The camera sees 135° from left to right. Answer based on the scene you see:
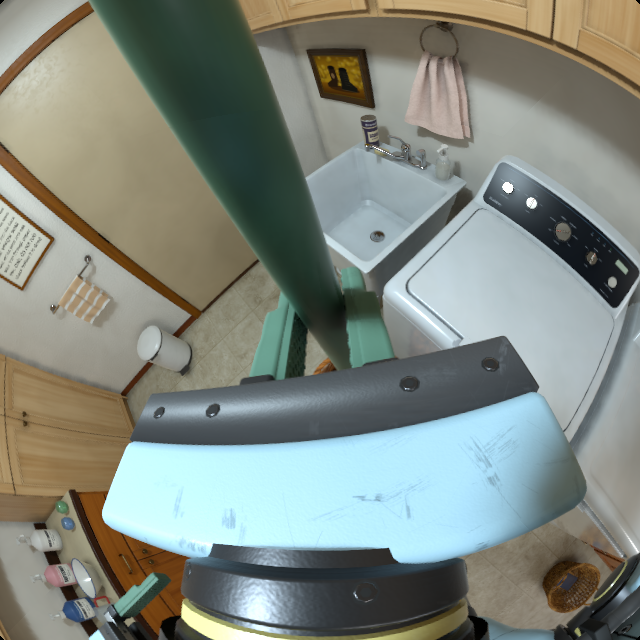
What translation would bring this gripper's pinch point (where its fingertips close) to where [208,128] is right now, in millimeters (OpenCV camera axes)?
(-22, -15, -116)

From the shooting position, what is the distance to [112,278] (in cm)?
128.2

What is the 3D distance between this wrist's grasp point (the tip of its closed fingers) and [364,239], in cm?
127.2

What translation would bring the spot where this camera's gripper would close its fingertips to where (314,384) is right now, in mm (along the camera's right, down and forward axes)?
(-4, 34, -86)

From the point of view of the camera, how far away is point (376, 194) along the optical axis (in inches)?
52.55

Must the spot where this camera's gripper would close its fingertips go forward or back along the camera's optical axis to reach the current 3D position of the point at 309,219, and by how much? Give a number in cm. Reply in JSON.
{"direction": "back", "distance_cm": 8.5}

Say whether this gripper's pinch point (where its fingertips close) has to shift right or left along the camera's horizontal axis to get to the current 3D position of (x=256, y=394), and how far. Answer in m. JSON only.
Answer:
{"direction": "left", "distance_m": 0.019}

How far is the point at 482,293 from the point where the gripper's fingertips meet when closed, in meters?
0.64

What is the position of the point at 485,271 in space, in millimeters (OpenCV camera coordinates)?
(455, -133, 641)

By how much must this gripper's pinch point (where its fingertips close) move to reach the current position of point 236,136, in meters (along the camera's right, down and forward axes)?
(-0.017, -0.015, -0.113)

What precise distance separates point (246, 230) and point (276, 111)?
0.098 feet

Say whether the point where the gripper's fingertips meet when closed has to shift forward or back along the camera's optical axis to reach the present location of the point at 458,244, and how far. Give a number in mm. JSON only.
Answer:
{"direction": "forward", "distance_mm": 539}

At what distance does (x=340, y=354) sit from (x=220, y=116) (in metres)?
0.14

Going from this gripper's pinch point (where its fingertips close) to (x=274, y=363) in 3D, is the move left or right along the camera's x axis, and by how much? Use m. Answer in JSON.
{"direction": "left", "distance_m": 0.019}

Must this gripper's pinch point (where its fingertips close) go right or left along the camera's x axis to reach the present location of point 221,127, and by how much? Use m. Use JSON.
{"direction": "left", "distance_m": 0.019}

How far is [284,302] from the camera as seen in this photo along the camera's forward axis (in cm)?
12.9

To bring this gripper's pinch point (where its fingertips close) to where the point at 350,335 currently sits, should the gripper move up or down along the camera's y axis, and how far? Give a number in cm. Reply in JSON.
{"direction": "down", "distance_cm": 2.3}

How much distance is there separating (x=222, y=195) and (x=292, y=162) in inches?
0.66

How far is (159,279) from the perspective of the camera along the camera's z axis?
1550 mm

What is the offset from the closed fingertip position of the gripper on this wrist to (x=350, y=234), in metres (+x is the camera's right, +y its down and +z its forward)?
(0.158, -0.432, 1.221)
